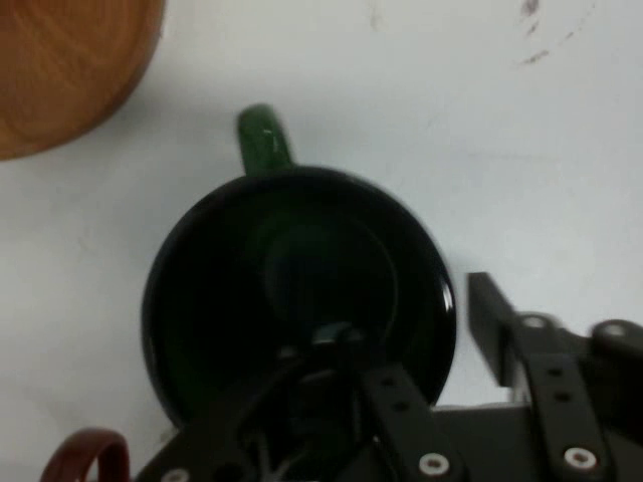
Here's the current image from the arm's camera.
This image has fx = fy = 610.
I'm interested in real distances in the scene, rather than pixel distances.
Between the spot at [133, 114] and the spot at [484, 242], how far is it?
Roughly 15.0 centimeters in a straight line.
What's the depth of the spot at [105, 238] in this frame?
24.9 centimeters or so.
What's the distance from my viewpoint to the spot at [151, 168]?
Estimated at 24.7 centimeters.
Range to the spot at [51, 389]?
The spot at [51, 389] sits about 25.4 centimeters away.
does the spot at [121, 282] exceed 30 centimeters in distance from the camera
Nope
